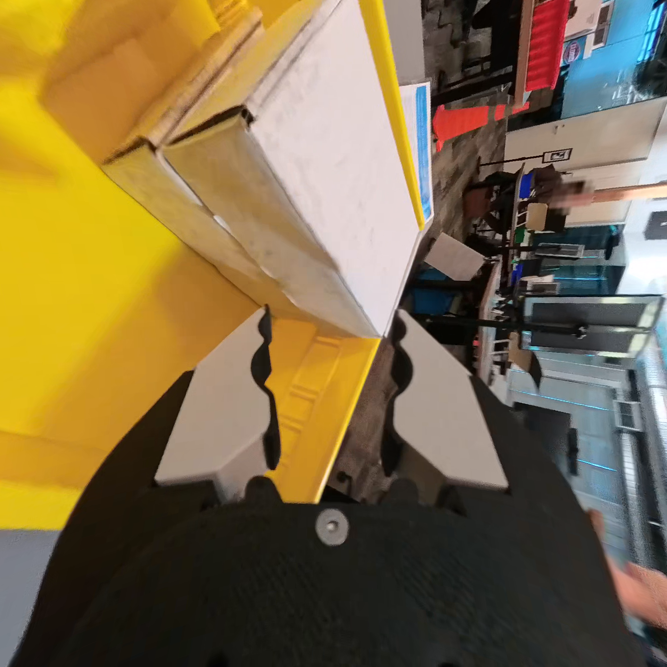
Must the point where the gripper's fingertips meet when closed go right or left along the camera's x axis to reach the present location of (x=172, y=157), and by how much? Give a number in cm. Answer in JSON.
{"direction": "left", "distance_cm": 6.7}

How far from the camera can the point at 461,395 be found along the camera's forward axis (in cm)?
8.2

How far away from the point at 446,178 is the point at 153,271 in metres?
3.570

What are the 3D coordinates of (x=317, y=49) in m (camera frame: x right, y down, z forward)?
(-0.006, -0.113, 0.111)

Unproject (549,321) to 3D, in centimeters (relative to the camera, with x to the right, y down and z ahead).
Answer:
(72.3, -4.0, 93.6)

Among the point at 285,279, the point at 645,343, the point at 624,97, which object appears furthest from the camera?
the point at 624,97

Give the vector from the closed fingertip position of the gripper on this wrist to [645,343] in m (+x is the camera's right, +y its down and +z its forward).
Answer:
(0.947, 0.044, 0.696)

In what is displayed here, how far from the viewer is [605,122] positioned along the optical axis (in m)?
4.958

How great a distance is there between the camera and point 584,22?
1.264 meters

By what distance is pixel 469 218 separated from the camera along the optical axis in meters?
4.286

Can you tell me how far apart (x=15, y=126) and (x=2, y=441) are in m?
0.136

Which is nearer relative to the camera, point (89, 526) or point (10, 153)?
point (89, 526)

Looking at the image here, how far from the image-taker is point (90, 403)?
0.154 meters

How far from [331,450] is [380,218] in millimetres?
151

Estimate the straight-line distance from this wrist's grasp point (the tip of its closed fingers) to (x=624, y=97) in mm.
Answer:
7803

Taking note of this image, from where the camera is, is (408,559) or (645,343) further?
(645,343)

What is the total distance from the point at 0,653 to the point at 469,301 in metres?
2.738

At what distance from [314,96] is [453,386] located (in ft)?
0.407

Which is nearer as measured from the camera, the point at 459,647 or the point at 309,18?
the point at 459,647

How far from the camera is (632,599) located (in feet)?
3.037

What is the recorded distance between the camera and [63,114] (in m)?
0.130

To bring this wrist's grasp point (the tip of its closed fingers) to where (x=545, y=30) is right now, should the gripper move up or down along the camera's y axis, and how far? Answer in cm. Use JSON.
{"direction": "up", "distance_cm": 114.8}

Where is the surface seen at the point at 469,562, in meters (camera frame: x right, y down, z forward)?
(0.022, 0.037, 0.046)

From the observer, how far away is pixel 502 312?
7.558ft

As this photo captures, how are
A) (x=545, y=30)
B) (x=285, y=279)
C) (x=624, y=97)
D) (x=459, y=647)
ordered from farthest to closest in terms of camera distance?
(x=624, y=97) > (x=545, y=30) > (x=285, y=279) > (x=459, y=647)

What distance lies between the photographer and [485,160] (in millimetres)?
4591

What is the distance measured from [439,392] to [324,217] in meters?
0.093
